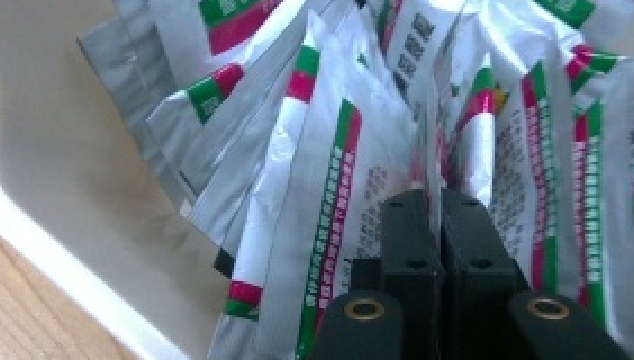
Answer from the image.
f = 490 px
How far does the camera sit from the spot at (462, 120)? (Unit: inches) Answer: 4.1 inches
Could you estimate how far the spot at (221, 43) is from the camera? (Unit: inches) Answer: 4.5 inches
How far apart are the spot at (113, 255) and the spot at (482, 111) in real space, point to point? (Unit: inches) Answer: 3.3 inches
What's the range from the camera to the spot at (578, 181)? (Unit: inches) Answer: 3.9 inches
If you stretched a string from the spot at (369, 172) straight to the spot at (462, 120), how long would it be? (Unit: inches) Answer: 0.9 inches
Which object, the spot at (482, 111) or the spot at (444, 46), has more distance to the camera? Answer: the spot at (444, 46)
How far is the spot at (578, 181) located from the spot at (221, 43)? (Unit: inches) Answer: 3.3 inches
